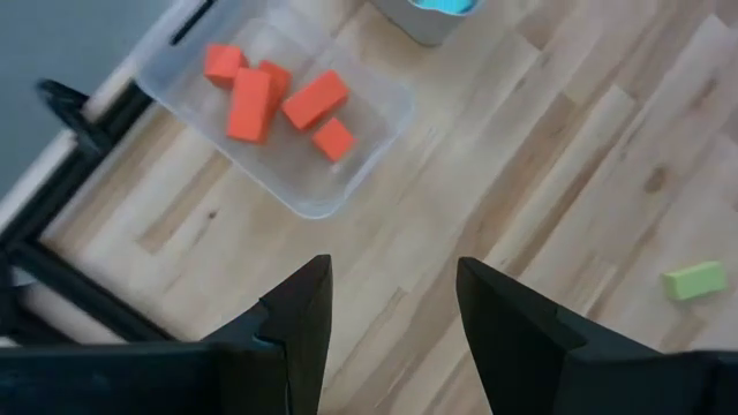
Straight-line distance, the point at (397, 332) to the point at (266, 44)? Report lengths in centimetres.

32.0cm.

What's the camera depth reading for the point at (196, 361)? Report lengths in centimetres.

3.7cm.

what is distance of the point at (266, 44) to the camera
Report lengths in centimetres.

37.1cm.

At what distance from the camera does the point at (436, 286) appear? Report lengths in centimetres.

39.1cm.

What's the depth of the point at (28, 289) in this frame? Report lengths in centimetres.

34.0cm.

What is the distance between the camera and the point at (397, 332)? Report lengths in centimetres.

38.6cm.

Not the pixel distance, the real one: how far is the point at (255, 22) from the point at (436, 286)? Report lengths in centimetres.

32.4cm.

